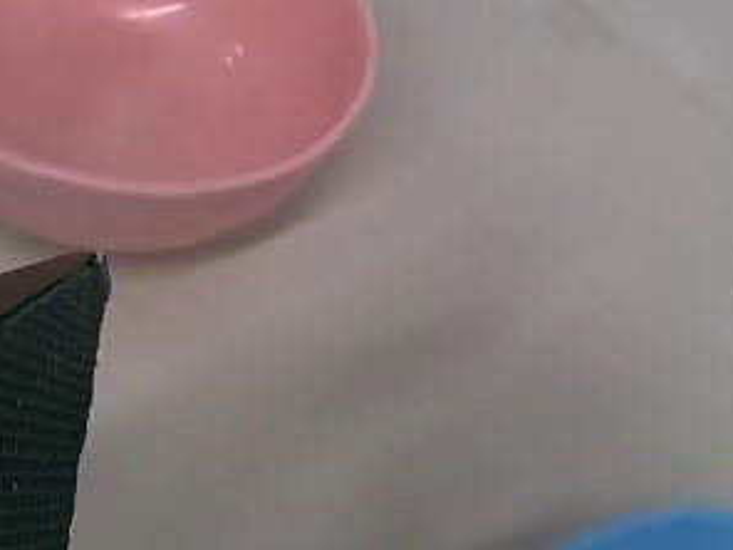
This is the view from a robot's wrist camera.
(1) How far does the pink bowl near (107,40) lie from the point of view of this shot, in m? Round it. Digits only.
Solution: 0.29
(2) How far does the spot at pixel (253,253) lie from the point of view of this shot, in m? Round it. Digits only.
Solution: 0.27
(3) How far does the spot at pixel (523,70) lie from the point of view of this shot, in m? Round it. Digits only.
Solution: 0.36
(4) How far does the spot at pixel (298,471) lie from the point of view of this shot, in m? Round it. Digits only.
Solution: 0.24
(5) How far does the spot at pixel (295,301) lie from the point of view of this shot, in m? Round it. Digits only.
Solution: 0.27
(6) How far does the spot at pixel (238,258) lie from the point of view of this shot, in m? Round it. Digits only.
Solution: 0.27
